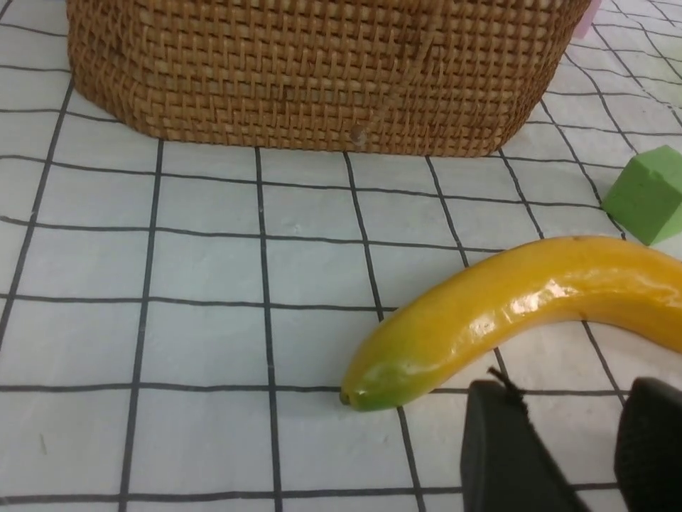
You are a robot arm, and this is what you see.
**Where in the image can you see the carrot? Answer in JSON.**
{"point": null}

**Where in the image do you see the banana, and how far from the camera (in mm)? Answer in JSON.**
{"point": [543, 298], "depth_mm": 259}

